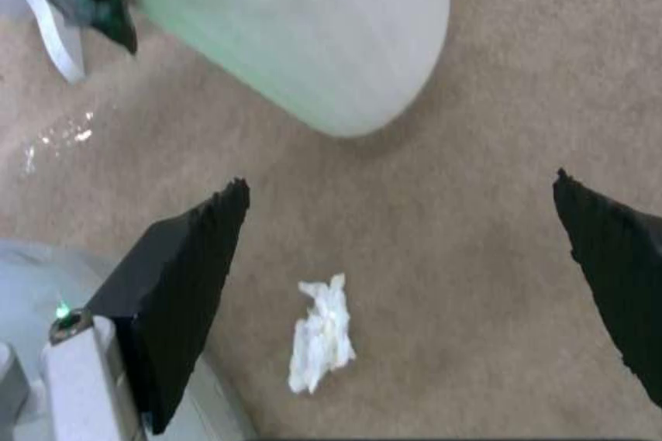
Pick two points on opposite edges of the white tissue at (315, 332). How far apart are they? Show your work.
Actual size: about 6.1 cm
Endpoints: (295, 330), (347, 336)
Size in pixels = sqrt((347 - 295)^2 + (336 - 330)^2) = 52 px
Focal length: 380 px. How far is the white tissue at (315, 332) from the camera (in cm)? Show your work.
Distance from the camera = focal length * actual size / size in pixels = 380 * 6.1 / 52 = 44.6 cm
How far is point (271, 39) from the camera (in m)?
0.245
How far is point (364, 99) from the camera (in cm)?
34.2
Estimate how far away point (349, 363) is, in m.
0.412
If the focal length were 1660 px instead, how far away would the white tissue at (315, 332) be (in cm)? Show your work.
Distance from the camera = focal length * actual size / size in pixels = 1660 * 6.1 / 52 = 194.7 cm
